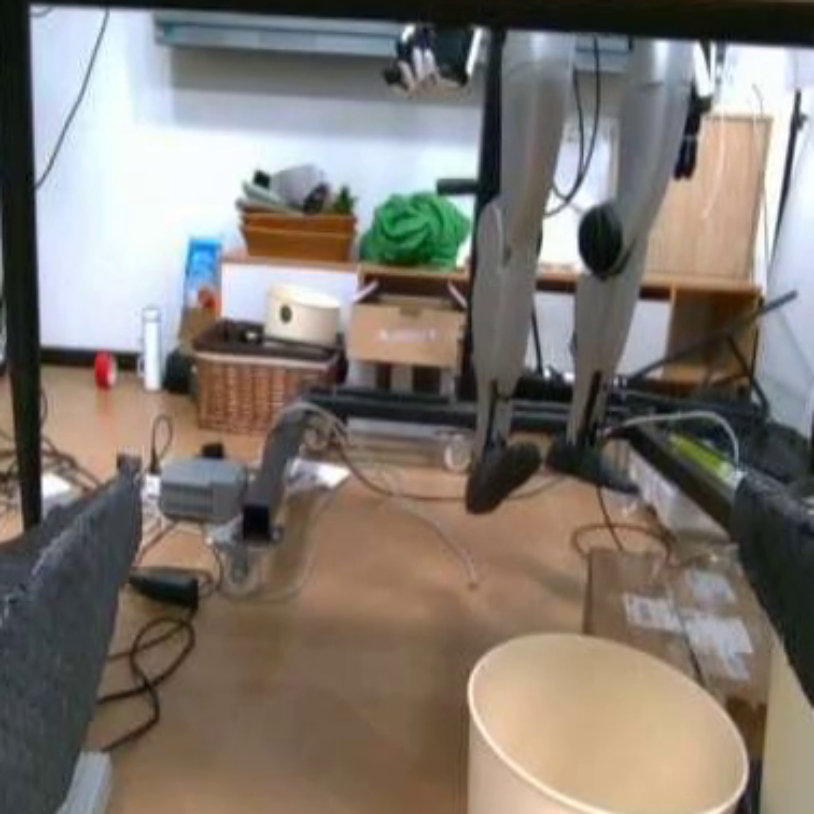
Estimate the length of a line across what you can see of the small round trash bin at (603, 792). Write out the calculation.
Actual size ~ 21.0 cm
Endpoints: (471, 791), (740, 794)
Size in the image = sqrt((740 - 471)**2 + (794 - 791)**2) = 269 px
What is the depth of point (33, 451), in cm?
106.9
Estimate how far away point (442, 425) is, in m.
1.939
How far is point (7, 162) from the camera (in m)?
0.930
